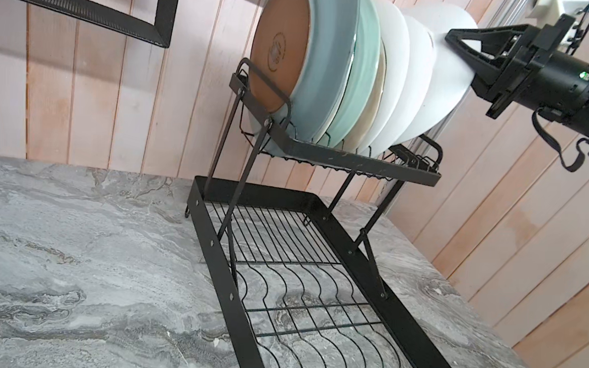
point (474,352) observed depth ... 65 cm
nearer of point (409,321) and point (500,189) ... point (409,321)
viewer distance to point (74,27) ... 51 cm
